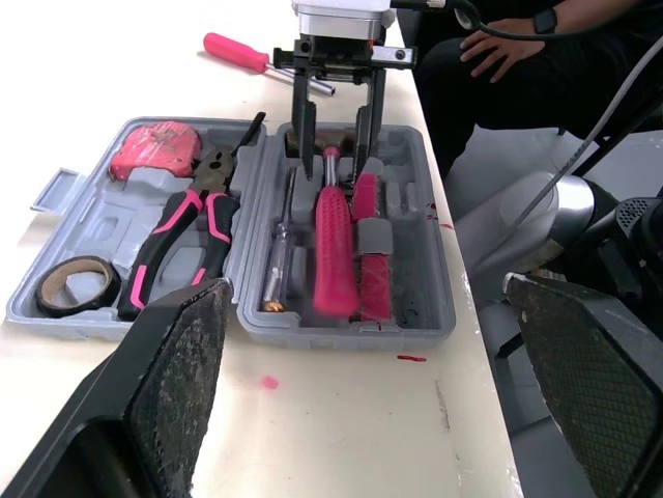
true distance the pink-handled pliers at pixel <215, 237> to the tape roll at pixel <70, 283> = 84 mm
the pink tape measure at pixel <156, 148> vs the thin screwdriver at pixel <281, 260> nearer camera = the thin screwdriver
the pink-handled pliers at pixel <215, 237> z-depth = 253 mm
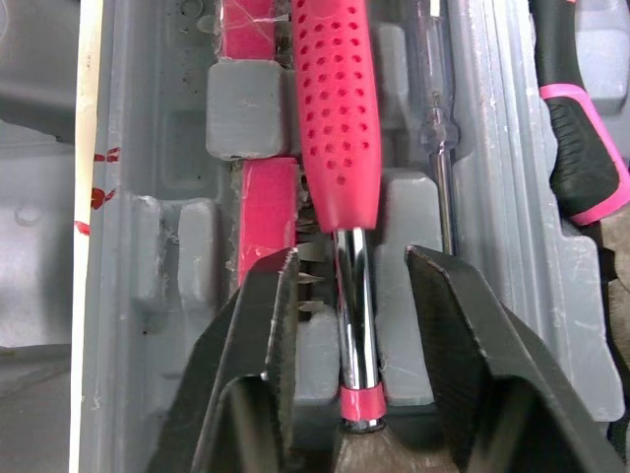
true distance the pink-handled hammer at pixel <335, 108> to point <272, 327> = 63 mm
point <572, 352> vs point <37, 36> nearer camera = point <572, 352>
the pink-handled hammer at pixel <335, 108> z-depth = 102 mm
